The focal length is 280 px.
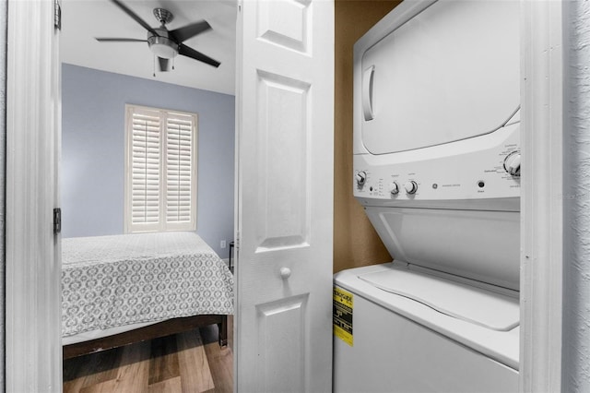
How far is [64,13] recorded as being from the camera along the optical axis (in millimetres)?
2451

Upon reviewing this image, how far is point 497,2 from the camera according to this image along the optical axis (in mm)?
749

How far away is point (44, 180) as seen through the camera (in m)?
0.70

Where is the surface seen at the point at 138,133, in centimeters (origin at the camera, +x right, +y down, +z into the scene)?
(-217, -88, 389)

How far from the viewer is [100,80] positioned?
3.66 m

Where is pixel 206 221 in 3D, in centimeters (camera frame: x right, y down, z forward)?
(-136, 39, 432)

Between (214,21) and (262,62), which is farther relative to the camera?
(214,21)

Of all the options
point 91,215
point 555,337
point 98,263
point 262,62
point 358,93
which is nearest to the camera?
point 555,337

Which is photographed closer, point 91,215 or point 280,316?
point 280,316

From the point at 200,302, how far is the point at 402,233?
158cm

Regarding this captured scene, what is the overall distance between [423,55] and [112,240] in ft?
10.3

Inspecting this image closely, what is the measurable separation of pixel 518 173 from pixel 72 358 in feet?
8.90

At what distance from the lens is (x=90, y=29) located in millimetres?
2695

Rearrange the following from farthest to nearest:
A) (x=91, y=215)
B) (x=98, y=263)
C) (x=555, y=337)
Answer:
(x=91, y=215), (x=98, y=263), (x=555, y=337)

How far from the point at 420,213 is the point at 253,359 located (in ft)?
2.67

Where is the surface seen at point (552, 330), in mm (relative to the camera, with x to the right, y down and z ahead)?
(326, 170, 355)

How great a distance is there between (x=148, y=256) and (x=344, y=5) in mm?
2025

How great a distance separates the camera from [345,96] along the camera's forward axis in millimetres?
1341

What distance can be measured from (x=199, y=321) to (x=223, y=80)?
10.3 ft

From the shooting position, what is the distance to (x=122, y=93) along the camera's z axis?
3789 mm

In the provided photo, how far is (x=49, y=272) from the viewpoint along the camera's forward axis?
0.71m

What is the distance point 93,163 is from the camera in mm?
3633

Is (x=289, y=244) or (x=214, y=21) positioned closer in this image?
(x=289, y=244)
